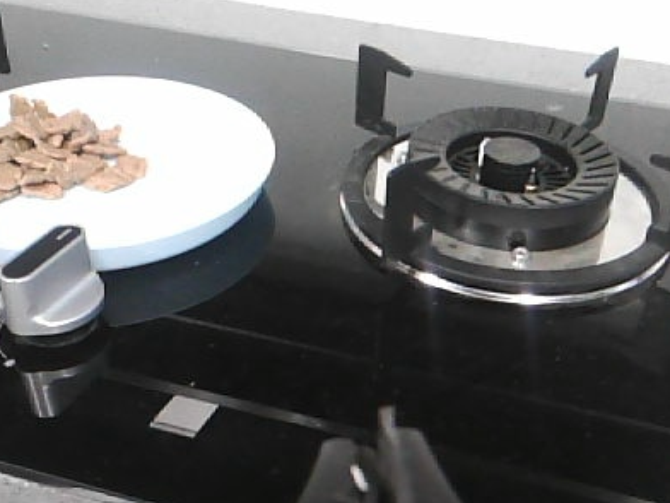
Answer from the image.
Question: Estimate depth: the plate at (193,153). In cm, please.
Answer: 48.4 centimetres

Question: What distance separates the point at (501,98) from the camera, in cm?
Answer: 58.5 centimetres

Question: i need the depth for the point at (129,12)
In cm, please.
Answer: 69.9 centimetres

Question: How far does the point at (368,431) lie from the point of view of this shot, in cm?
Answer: 31.6 centimetres

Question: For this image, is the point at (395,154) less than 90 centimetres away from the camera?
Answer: Yep

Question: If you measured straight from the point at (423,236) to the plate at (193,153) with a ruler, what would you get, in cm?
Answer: 15.5 centimetres

